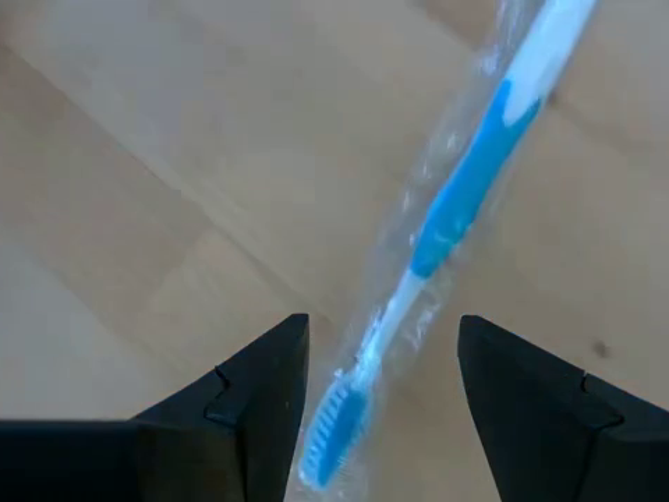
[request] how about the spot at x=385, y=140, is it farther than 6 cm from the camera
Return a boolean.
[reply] true
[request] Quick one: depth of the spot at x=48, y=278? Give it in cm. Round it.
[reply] 15 cm
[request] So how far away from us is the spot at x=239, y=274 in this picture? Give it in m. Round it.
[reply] 0.14 m
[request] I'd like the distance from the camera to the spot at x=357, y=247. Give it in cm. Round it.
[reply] 14 cm
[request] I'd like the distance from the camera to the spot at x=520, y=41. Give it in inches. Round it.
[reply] 5 in
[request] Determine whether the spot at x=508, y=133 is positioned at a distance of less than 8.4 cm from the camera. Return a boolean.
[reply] false
